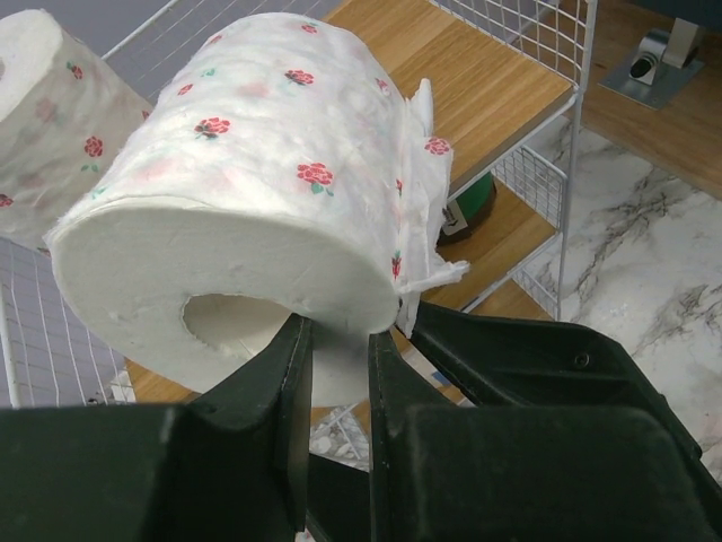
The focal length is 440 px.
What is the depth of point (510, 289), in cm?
60.7
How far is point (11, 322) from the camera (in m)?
0.208
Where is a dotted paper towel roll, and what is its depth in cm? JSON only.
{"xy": [249, 208], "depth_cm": 10.2}
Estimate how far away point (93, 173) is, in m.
0.214
